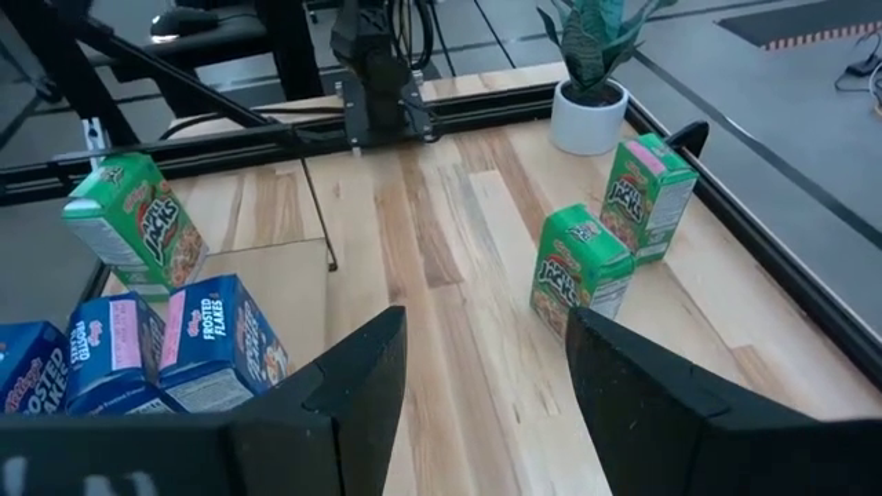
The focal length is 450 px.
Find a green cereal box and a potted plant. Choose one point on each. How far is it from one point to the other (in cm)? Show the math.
Green cereal box: pixel (124, 214), depth: about 38.4 cm
Potted plant: pixel (596, 43), depth: about 54.7 cm
Offset across the image: about 51.5 cm
Depth offset = 54.7 - 38.4 = 16.3 cm
Distance = sqrt(offset across the image^2 + depth offset^2) = sqrt(51.5^2 + 16.3^2) = 54.0 cm
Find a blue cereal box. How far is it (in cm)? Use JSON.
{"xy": [225, 357], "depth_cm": 24.7}
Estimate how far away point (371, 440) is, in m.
0.076
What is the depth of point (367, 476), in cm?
7.4
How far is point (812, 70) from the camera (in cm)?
270.2
